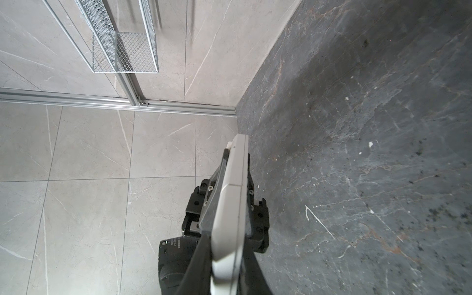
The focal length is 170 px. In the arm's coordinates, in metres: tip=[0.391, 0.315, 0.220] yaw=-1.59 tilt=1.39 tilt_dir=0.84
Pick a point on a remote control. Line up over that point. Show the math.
Remote control: pixel (233, 188)
Spot straight below the gripper: (454, 223)
Error right in the image: about 0.004 m
Error up in the image: about 0.027 m
Image right, in the arm's axes = (cos(yaw), sin(yaw)) = (cos(-1.59), sin(-1.59)) = (-0.019, -1.000)
Image up, in the arm's axes = (-sin(yaw), cos(yaw)) = (1.000, -0.019)
Move = error right * image right + error up * image up = 0.004 * (-0.019, -1.000) + 0.027 * (1.000, -0.019) = (0.027, -0.005) m
Target = tip + move = (0.391, 0.315) + (0.027, -0.005) = (0.418, 0.310) m
Length of the move = sqrt(0.027^2 + (-0.005)^2) = 0.027 m
Lined up before moving (within 0.02 m)? 0.027 >= 0.02, so no
